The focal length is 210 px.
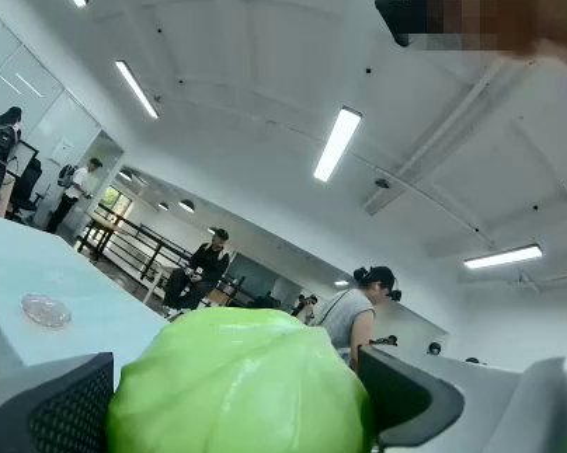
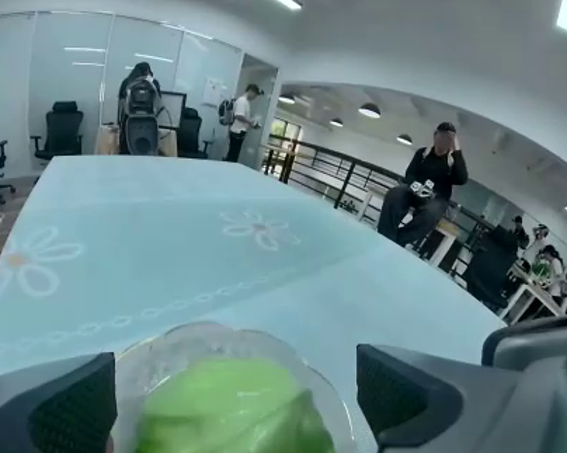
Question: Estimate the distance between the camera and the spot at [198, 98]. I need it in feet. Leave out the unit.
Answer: 10.1

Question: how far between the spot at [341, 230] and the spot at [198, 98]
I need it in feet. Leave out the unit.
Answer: 12.0

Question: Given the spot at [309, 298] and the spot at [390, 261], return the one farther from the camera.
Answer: spot at [390, 261]

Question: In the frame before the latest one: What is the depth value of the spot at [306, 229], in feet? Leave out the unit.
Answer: 12.8

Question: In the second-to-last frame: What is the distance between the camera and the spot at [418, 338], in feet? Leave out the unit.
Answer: 13.6

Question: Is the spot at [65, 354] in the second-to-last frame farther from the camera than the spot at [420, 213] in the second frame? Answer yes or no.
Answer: no

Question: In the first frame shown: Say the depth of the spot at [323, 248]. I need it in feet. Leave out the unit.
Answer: 12.6

